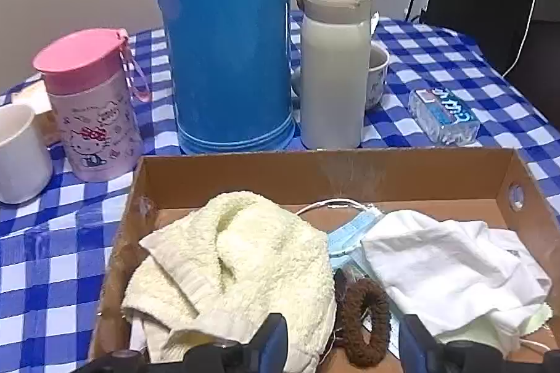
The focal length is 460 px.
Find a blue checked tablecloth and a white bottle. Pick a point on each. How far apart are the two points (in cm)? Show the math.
Blue checked tablecloth: at (18, 265), depth ≈ 34.4 cm
White bottle: at (335, 68), depth ≈ 41.8 cm
Offset across the image ≈ 34.5 cm
Depth offset = 41.8 − 34.4 = 7.4 cm
Straight-line distance = √(offset across the image² + depth offset²) = √(34.5² + 7.4²) = 35.3 cm
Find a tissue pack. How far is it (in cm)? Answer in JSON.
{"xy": [446, 117], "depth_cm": 50.3}
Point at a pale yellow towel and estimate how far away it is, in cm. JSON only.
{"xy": [246, 265], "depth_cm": 29.4}
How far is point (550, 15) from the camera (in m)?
2.98
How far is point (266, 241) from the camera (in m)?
0.31
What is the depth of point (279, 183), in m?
0.40
